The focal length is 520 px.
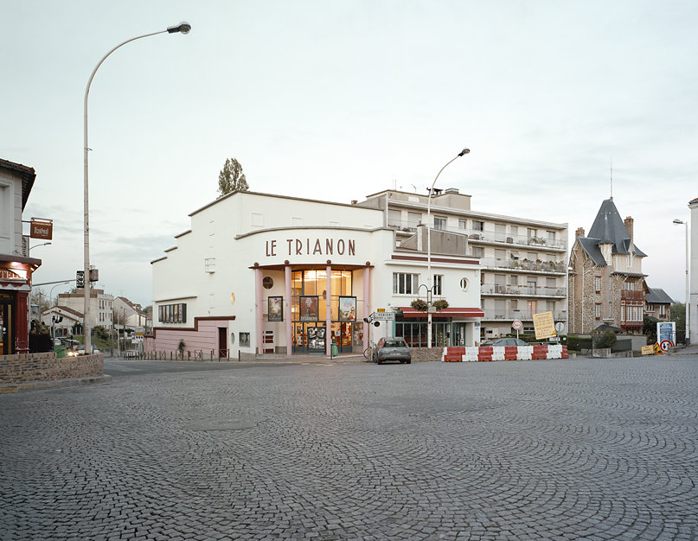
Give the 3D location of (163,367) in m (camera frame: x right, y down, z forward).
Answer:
(-10.72, 5.64, 29.96)

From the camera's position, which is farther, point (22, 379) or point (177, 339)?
point (177, 339)

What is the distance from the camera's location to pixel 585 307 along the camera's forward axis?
5845 centimetres

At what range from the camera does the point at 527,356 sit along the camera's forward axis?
29724mm

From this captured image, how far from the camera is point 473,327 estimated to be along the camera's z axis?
137ft

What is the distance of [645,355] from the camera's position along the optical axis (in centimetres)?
3525

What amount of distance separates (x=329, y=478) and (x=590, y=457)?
11.7ft

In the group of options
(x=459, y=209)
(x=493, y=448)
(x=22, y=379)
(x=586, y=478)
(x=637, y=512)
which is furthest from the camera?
(x=459, y=209)

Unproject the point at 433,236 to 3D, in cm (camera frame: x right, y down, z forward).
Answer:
(713, -287, 4375)

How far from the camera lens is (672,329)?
35.1m

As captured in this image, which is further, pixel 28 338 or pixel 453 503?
pixel 28 338

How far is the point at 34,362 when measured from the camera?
615 inches

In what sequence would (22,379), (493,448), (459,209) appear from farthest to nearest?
(459,209)
(22,379)
(493,448)

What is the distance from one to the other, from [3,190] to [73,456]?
578 inches

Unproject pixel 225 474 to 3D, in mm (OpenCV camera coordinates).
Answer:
(-1520, 2504, 6340)

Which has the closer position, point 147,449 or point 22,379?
point 147,449

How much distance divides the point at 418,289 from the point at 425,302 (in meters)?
2.21

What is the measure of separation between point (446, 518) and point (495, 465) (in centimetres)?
199

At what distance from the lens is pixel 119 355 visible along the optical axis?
6653cm

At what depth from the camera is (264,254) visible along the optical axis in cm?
3663

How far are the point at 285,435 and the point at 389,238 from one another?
29.1 m

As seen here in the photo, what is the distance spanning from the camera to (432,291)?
3553 cm

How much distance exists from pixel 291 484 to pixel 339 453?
1.48 metres
